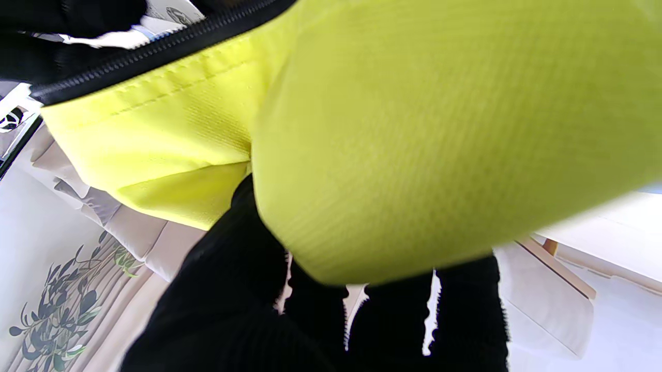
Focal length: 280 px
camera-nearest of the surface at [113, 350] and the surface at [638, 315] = surface at [638, 315]
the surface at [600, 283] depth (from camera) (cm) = 45.3
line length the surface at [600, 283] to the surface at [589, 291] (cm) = 2.3
